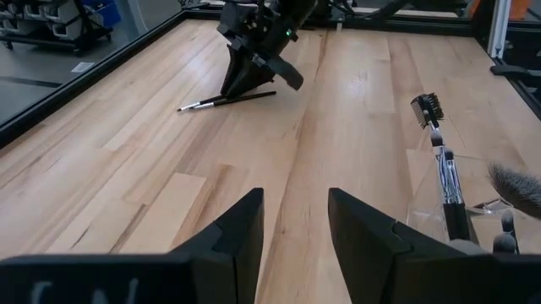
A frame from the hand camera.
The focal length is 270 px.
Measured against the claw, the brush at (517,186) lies right.
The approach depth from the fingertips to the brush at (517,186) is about 2.8 cm.
